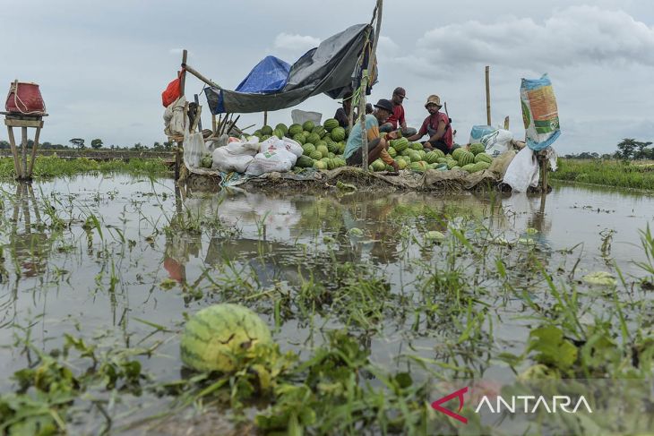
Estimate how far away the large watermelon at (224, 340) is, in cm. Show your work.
Edge pixels: (180, 339), (272, 339)
Physical span ≈ 32.7 cm
Span in pixels = 272 - 180 = 92 px
Focal length ≈ 490 px
Depth = focal length * physical span / span in pixels = 490 * 32.7 / 92 = 174.2 cm
